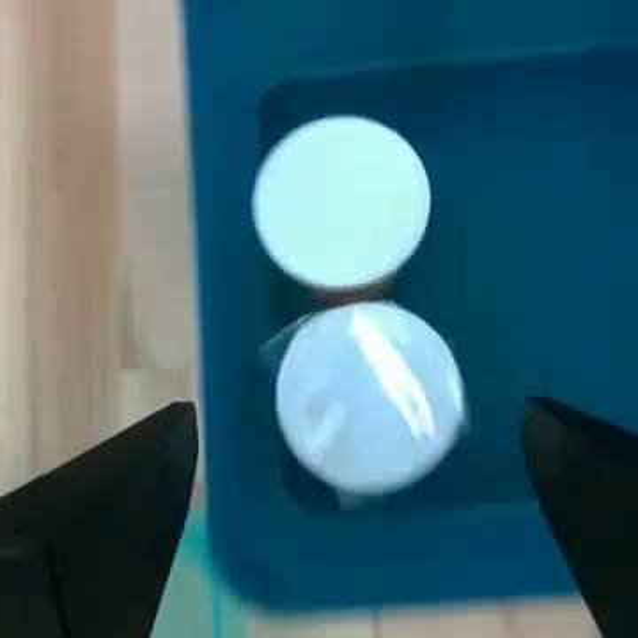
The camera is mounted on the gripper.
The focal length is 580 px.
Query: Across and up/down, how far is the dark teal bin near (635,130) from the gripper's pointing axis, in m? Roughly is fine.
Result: It's 0.11 metres to the right and 0.05 metres up in the gripper's frame.
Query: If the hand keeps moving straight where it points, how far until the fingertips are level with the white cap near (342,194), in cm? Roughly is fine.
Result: Approx. 5 centimetres.
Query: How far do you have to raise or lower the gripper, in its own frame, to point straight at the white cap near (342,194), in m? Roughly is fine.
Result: In the gripper's frame, the vertical correction needed to align with the white cap near (342,194) is 0.04 metres up.
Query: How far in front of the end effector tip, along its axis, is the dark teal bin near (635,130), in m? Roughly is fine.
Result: Close to 0.13 metres.
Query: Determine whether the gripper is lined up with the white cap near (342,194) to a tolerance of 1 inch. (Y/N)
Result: N
